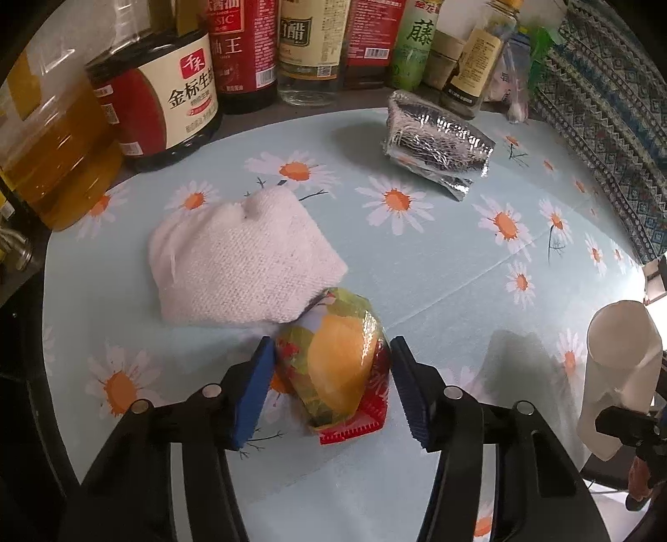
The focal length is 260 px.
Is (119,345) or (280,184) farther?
(280,184)

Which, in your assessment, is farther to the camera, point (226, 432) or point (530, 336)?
point (530, 336)

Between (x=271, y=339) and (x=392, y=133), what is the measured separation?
14.6 centimetres

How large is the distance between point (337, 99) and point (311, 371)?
250 mm

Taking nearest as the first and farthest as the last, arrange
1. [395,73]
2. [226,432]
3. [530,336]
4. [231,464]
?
[226,432] → [231,464] → [530,336] → [395,73]

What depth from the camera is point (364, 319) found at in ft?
0.37

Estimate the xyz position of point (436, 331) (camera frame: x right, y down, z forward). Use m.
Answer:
(0.059, 0.031, 0.139)

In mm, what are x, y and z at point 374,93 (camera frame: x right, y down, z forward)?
(46, -211, 235)

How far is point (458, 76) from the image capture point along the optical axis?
200 millimetres

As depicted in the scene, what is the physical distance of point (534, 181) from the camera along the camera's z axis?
22.2cm

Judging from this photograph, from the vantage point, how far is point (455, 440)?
2.15 inches

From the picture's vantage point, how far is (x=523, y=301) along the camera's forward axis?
0.15 m

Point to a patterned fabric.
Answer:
[604,104]

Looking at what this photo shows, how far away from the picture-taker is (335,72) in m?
0.17

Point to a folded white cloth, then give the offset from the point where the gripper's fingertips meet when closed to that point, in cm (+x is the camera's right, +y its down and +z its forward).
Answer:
(241,266), offset (-3.7, -4.0, -3.0)

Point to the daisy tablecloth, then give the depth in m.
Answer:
(438, 266), 0.155 m

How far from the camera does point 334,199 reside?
6.48 inches

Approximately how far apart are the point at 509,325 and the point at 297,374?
0.470 ft

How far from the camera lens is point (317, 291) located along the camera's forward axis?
0.12m

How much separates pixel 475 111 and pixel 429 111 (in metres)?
0.17

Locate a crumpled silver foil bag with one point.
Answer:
[438, 141]

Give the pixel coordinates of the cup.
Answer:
[617, 367]
